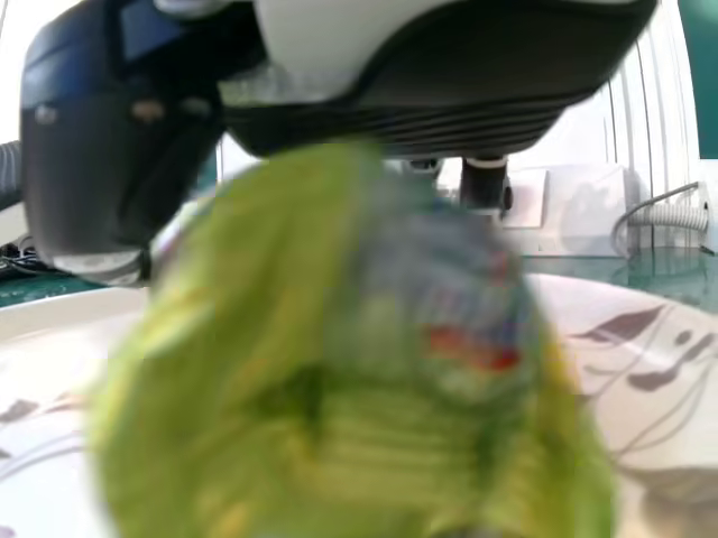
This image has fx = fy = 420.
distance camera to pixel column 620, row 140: 42.8 centimetres
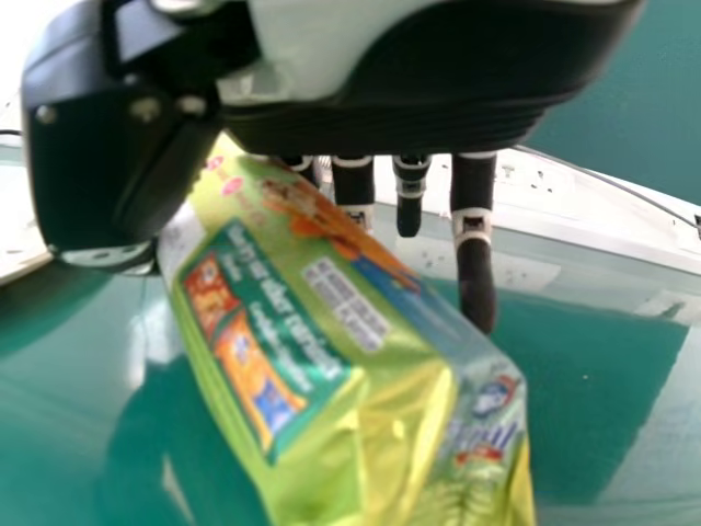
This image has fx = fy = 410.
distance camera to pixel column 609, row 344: 19.4 centimetres
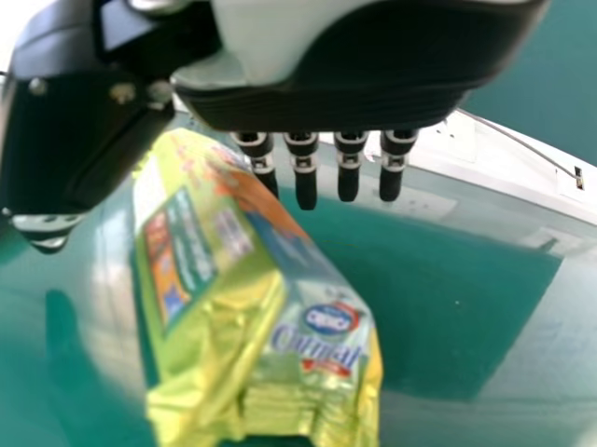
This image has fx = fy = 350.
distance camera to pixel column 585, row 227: 43.9 centimetres
